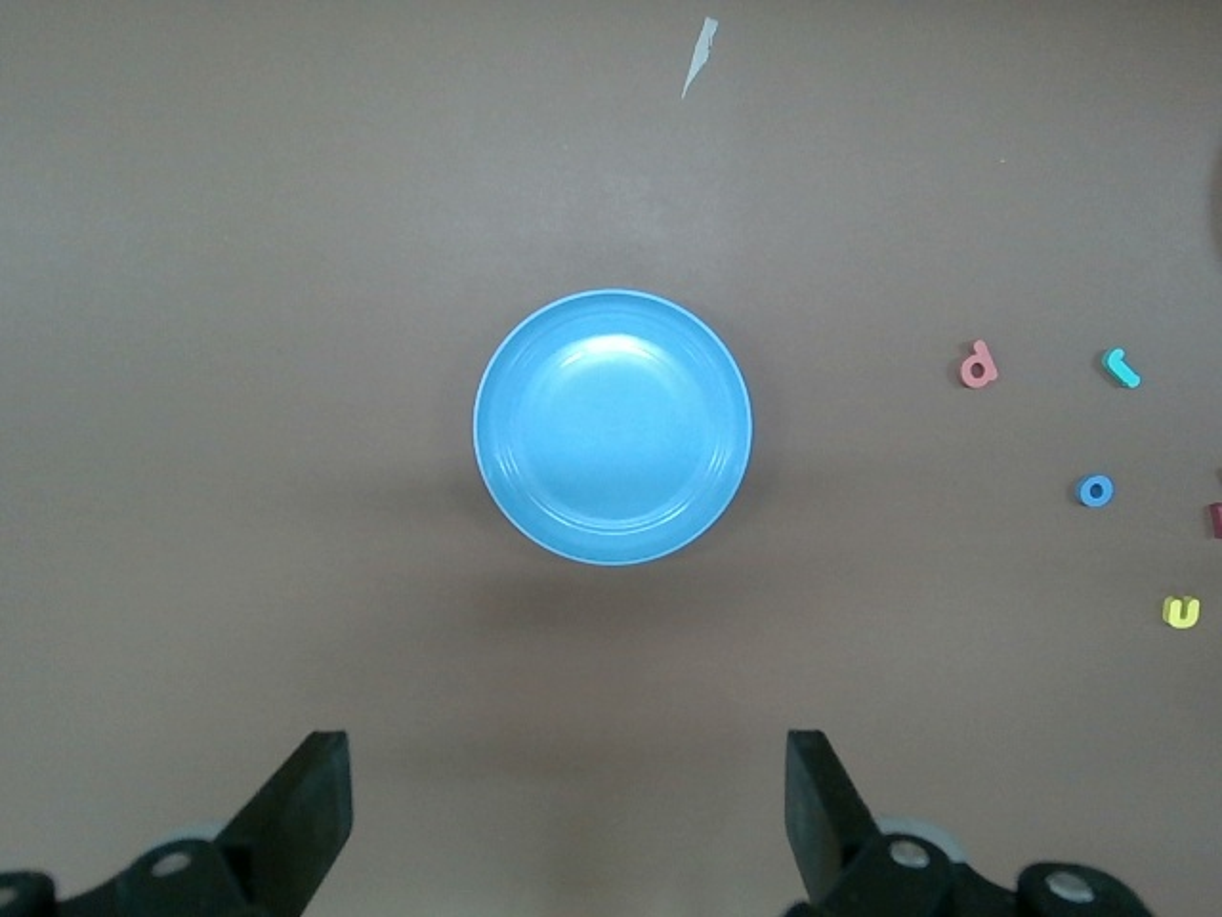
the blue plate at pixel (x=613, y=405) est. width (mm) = 198
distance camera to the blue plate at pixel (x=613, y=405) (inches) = 21.4
